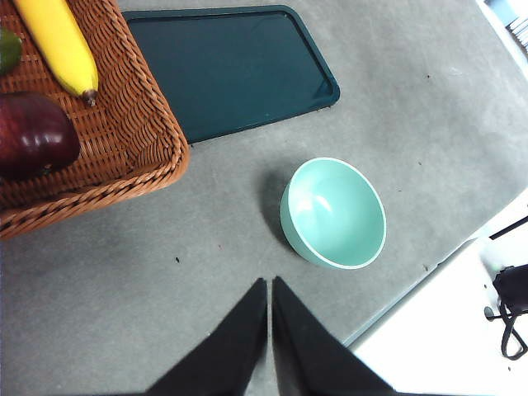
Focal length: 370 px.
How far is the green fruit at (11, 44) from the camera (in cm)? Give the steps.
Actual size ≈ 3.2 cm
Endpoints: (11, 30), (11, 71)
Size in pixels = 71 - 30 = 41 px
Depth = focal length · actual size / size in pixels = 370 · 3.2 / 41 = 28.9 cm
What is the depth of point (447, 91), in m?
0.670
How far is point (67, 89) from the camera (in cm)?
32.1
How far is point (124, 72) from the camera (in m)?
0.334
